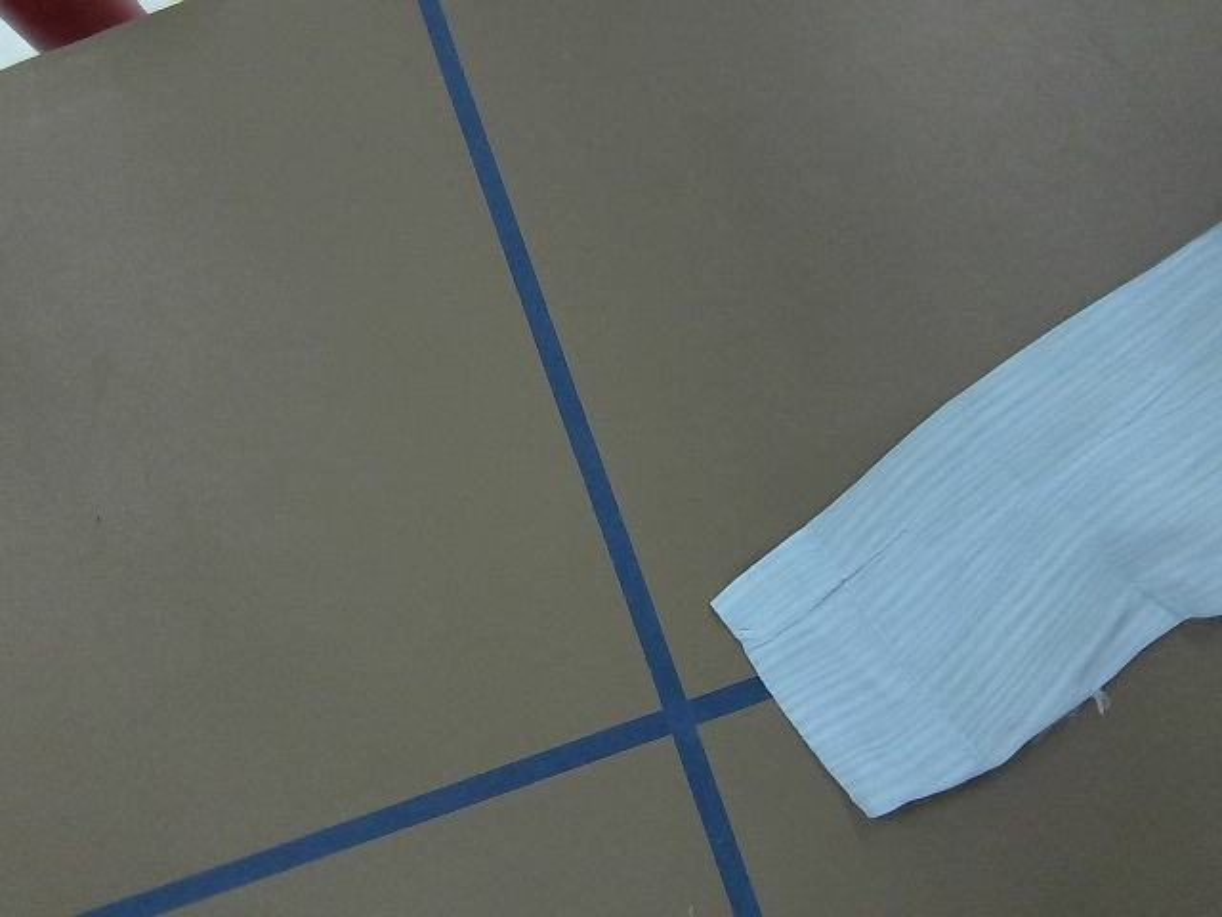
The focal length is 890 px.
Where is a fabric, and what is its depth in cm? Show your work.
Location: (1033, 535)
Edge pixels: (954, 399), (1131, 656)
Span in the image = sqrt((1131 - 954)^2 + (656 - 399)^2) = 312 px
Actual span ≈ 11.8 cm
Depth = focal length * actual span / span in the image = 890 * 11.8 / 312 = 33.7 cm
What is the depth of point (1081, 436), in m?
0.356
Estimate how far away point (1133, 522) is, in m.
0.346
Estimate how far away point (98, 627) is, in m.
0.372
